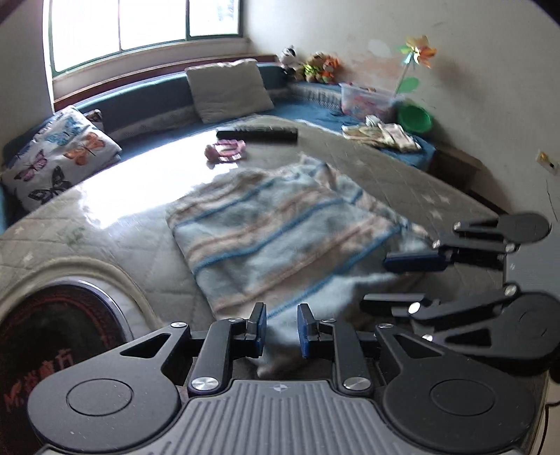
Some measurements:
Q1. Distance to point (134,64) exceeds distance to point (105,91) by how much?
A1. 0.23 m

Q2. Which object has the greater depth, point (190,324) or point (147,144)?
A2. point (147,144)

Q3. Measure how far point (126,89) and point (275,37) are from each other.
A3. 1.60 m

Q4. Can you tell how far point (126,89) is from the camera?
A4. 1.24 m

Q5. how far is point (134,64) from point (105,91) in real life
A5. 0.49 m

